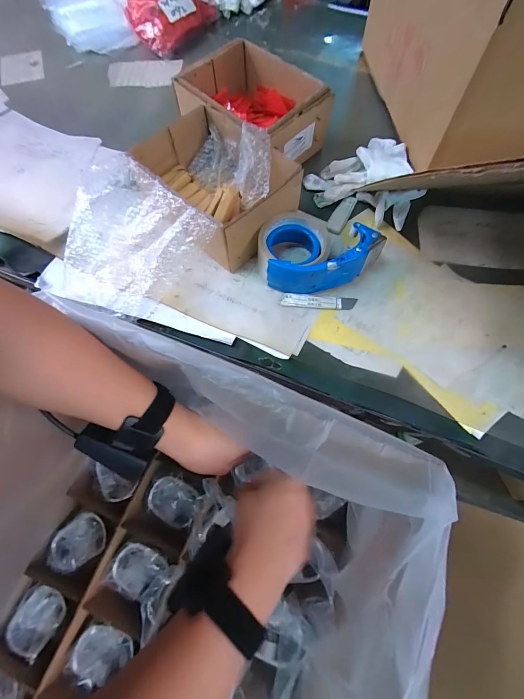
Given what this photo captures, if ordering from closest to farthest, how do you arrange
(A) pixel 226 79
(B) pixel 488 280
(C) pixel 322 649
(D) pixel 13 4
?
1. (C) pixel 322 649
2. (B) pixel 488 280
3. (A) pixel 226 79
4. (D) pixel 13 4

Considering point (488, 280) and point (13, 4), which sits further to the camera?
point (13, 4)

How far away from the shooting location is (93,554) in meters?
0.437

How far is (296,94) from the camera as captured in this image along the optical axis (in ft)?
1.688

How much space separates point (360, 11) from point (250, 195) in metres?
0.612

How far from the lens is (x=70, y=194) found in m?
0.510

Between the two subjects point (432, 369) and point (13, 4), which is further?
point (13, 4)

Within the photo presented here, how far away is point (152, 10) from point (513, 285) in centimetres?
79.7

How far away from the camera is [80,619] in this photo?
0.394m

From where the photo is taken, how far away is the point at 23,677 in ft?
1.227

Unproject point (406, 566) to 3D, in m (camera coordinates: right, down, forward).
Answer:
(0.104, 0.157, 0.228)

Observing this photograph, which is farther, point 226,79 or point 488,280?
point 226,79

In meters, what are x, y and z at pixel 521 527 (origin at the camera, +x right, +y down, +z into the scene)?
(0.235, 0.161, 0.285)

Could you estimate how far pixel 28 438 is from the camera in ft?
1.040

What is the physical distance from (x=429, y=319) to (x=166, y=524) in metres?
0.464

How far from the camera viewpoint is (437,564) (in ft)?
0.703

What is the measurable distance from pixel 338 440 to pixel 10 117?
827 millimetres

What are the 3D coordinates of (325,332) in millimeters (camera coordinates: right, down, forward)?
(84, -23, 421)

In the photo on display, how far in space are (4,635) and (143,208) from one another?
1.895 feet

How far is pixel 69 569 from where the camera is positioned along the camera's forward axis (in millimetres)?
426

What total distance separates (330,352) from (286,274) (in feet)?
0.377

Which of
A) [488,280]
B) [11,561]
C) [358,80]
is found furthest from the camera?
[358,80]

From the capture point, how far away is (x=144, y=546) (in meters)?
0.439
